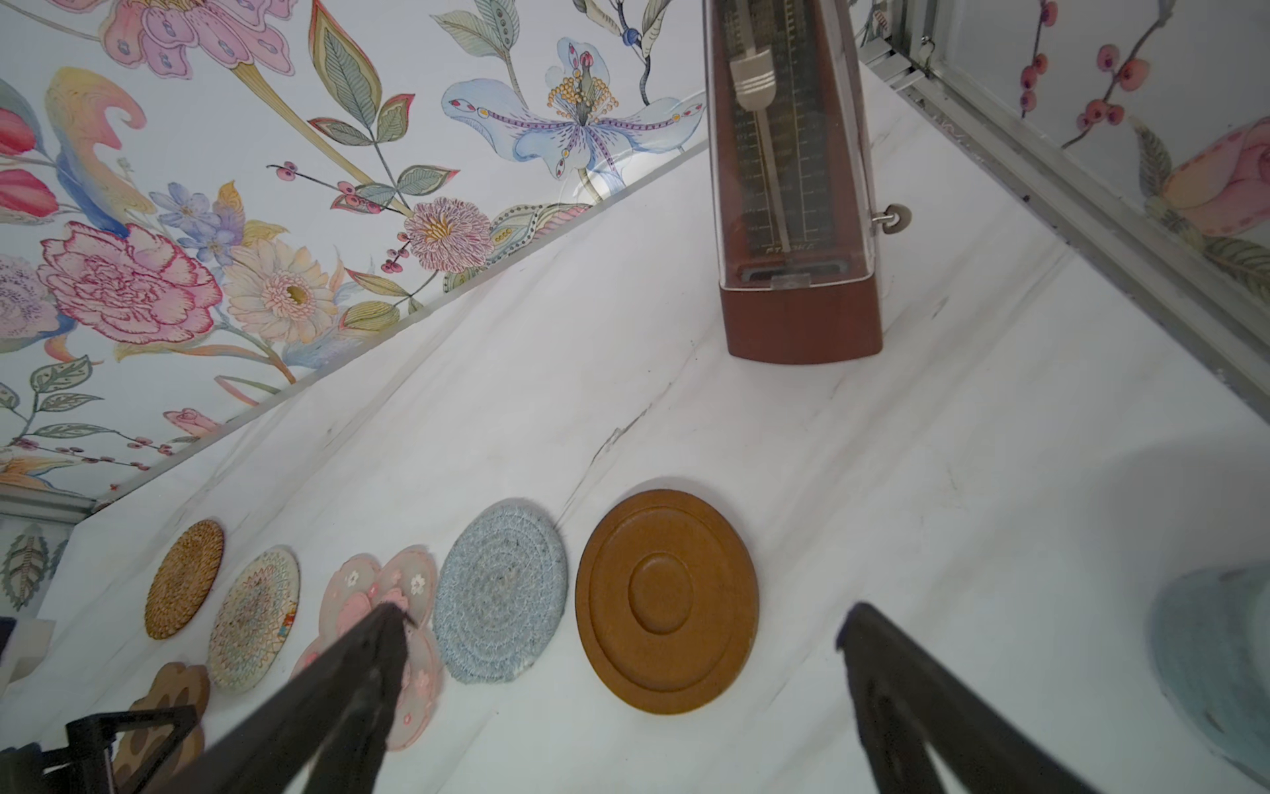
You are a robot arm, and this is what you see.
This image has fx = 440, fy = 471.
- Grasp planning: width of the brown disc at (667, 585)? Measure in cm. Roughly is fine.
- Just about 11 centimeters.
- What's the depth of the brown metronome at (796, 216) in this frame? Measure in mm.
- The depth is 216 millimeters.
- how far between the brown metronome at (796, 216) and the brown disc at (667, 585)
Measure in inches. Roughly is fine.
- It's about 8 inches.
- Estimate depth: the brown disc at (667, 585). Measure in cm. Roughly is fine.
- The depth is 26 centimeters.
